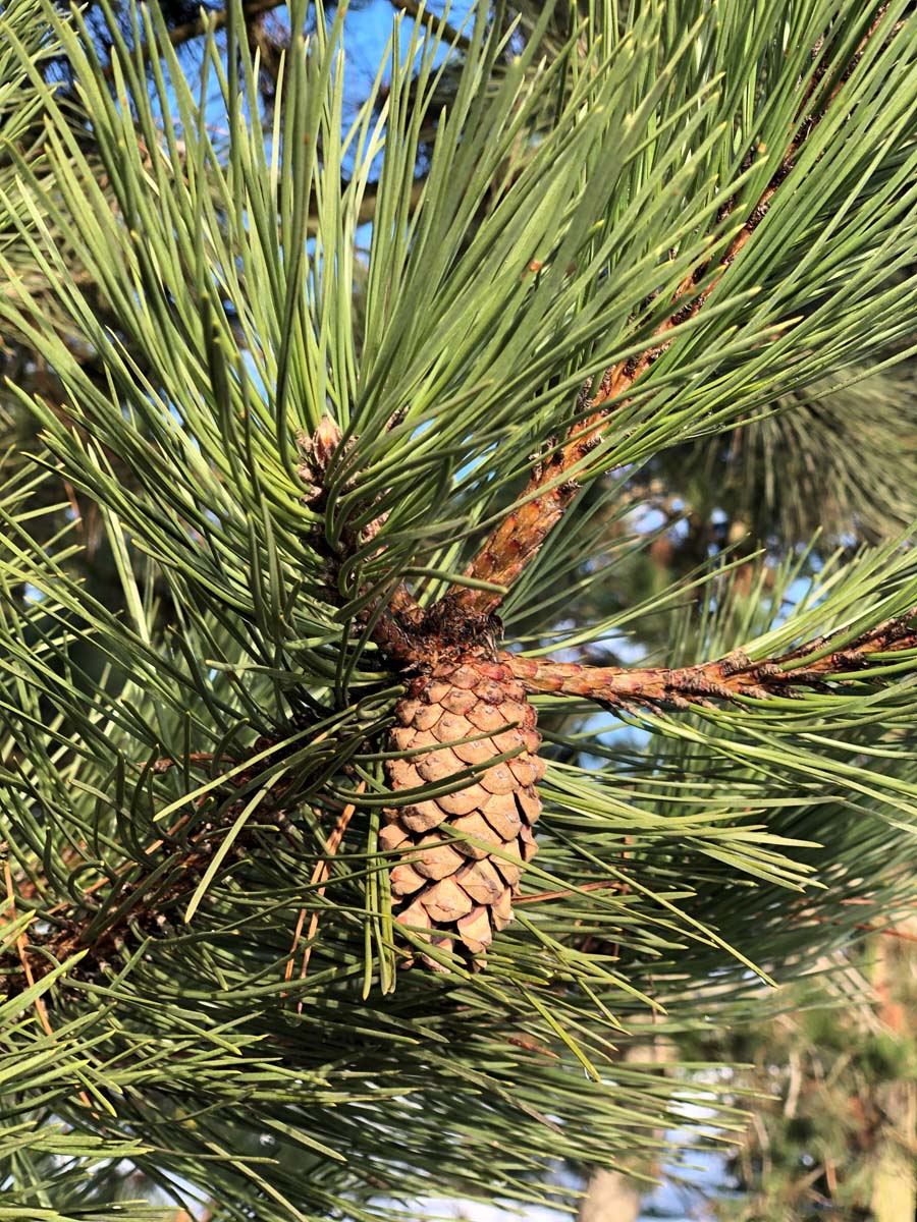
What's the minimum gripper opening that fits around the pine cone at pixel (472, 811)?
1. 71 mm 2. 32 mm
2
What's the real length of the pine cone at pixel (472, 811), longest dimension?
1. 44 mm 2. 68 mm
2
